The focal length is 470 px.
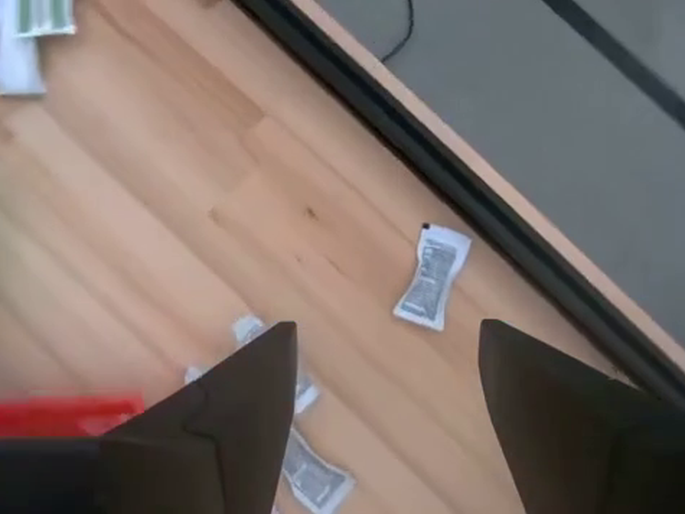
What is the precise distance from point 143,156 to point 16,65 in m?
0.09

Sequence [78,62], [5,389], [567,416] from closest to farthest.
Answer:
[567,416], [5,389], [78,62]

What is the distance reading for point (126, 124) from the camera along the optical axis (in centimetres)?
28.7

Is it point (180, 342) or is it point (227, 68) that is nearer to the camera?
point (180, 342)

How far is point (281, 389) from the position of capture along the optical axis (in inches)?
3.39

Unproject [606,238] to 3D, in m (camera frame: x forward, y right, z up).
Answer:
(1.035, 0.593, 0.041)

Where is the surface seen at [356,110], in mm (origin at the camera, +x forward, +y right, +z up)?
(300, 9, 94)

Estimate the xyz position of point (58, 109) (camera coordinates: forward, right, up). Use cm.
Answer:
(28.5, -17.3, 9.0)

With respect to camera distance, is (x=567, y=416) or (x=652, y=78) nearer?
(x=567, y=416)

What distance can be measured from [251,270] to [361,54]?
0.15 m

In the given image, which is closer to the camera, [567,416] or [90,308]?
[567,416]

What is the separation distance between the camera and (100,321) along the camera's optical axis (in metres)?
0.27

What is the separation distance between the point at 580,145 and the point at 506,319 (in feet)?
3.11

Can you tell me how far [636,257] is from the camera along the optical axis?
3.395 ft

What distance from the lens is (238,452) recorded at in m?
0.06

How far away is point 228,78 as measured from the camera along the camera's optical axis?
0.976 ft

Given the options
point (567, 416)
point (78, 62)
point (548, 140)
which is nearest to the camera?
point (567, 416)

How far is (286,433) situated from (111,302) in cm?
21.5

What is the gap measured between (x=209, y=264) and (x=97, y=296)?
0.214 feet

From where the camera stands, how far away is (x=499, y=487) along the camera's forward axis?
270 millimetres

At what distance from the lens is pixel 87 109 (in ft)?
0.94

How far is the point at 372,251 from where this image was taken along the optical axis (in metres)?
0.29

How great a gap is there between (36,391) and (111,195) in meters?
0.12
